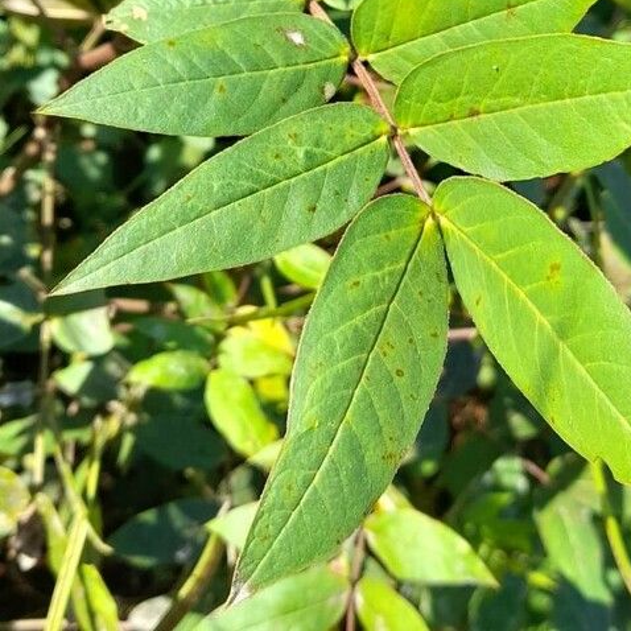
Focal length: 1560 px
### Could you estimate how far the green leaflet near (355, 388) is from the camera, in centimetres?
Roughly 25.2 centimetres.

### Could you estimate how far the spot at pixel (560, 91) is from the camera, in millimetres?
267 millimetres, roughly.

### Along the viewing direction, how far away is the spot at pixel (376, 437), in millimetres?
I'd say 250 millimetres.

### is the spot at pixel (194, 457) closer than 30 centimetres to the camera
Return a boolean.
false

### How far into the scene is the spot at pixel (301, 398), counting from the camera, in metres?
Somewhere near 0.248 metres.

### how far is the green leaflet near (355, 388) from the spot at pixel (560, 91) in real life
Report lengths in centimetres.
Just about 6.2 centimetres.

